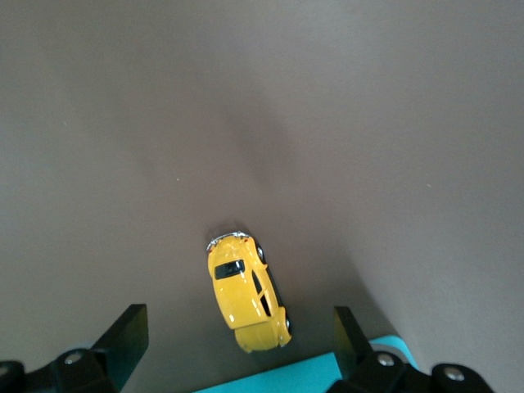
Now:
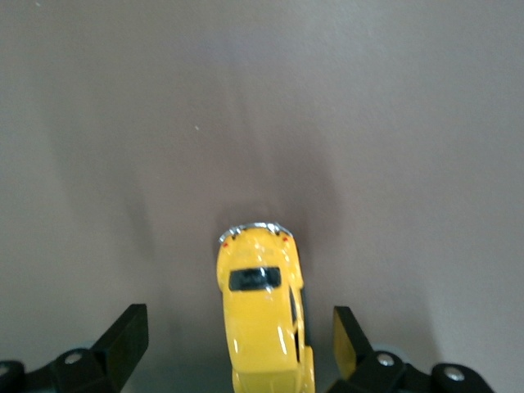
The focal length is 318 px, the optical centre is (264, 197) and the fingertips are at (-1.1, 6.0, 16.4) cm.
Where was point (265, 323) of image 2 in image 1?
[242, 295]
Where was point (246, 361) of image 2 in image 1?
[235, 321]
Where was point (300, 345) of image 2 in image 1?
[270, 305]
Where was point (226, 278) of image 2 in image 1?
[213, 272]
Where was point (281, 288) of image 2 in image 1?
[246, 272]
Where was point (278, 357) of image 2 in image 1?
[254, 315]
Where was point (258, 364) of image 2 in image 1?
[242, 321]
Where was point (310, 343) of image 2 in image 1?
[283, 305]
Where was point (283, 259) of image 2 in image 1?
[247, 254]
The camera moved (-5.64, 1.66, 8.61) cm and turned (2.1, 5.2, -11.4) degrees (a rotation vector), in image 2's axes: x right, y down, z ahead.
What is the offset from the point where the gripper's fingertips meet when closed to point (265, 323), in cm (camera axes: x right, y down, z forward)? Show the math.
Same point in image 1: (242, 295)
Lens distortion: small
With the camera's turn undone = (242, 295) rotated by (-2.1, -5.2, 11.4) degrees = (192, 300)
Disparity in x = 192 - 265 = -73 px
Pixels from centre = 192 - 264 = -72 px
Depth = (focal length * move right - pixels from centre * move ahead) / disparity = (318 * (-5.64) - (-72) * 8.61) / (-73) = (-1793.52 - (-619.92)) / (-73) = -1173.6 / (-73) = 16.1 cm
Right of the camera = (x - centre x) * depth / focal length = (265 - 264) * 16.1 / 318 = 0.1 cm
Down from the camera = (y - centre y) * depth / focal length = (323 - 197) * 16.1 / 318 = 6.4 cm
Offset = (right, down, depth) - fingertips = (0.1, 6.4, 16.1) - (-1.1, 6.0, 16.4) = (1.2, 0.4, -0.3) cm
Is that point where the fingertips would close? yes
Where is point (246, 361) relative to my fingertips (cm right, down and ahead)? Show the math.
Same point in image 1: (235, 321)
Lens distortion: small
With the camera's turn undone = (235, 321) rotated by (-2.1, -5.2, 11.4) degrees = (179, 325)
Disparity in x = 179 - 246 = -67 px
Pixels from centre = 179 - 264 = -85 px
Depth = (focal length * move right - pixels from centre * move ahead) / disparity = (318 * (-5.64) - (-85) * 8.61) / (-67) = (-1793.52 - (-731.85)) / (-67) = -1061.67 / (-67) = 15.8 cm
Right of the camera = (x - centre x) * depth / focal length = (246 - 264) * 15.8 / 318 = -0.9 cm
Down from the camera = (y - centre y) * depth / focal length = (361 - 197) * 15.8 / 318 = 8.1 cm
Offset = (right, down, depth) - fingertips = (-0.9, 8.1, 15.8) - (-1.1, 6.0, 16.4) = (0.2, 2.1, -0.6) cm
Is that point where the fingertips would close? no
